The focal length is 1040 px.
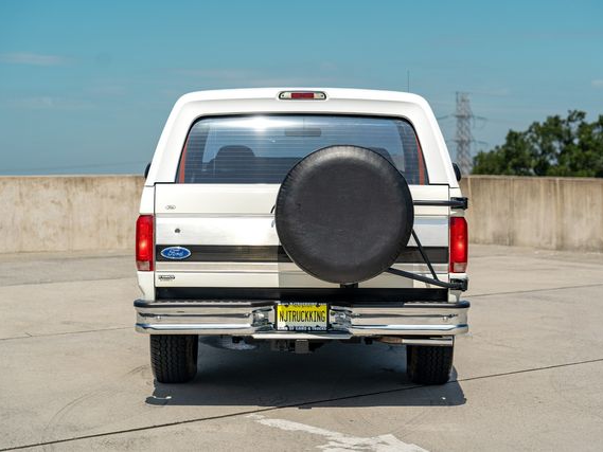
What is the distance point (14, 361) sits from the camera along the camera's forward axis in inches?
318

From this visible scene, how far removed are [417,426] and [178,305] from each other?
157 centimetres

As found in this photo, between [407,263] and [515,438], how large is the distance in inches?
46.8

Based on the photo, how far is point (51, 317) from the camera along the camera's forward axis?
1045 centimetres

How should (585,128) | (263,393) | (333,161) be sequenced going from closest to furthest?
1. (333,161)
2. (263,393)
3. (585,128)

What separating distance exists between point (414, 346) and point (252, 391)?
114 cm

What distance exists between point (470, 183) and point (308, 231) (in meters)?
14.5

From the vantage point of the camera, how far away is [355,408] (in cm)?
650

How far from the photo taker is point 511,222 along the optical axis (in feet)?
62.5

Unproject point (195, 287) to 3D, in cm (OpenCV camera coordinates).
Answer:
(-64, 37, 623)

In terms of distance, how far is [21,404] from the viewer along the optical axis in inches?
261

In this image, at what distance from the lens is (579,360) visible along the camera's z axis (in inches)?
322

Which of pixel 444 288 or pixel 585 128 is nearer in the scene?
pixel 444 288

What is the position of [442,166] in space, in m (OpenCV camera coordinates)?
(0.88, -0.37, 6.44)

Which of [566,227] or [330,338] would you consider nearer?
[330,338]

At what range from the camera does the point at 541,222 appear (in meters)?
18.5

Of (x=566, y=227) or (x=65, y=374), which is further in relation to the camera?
(x=566, y=227)

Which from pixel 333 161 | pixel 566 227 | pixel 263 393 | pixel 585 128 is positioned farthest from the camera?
pixel 585 128

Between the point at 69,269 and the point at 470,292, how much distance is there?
604 cm

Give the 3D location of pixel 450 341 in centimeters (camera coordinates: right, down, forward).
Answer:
(93, 72, 644)

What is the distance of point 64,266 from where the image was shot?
15.5 meters

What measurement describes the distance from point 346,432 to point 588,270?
10.0 m

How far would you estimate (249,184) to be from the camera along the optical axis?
20.4 feet
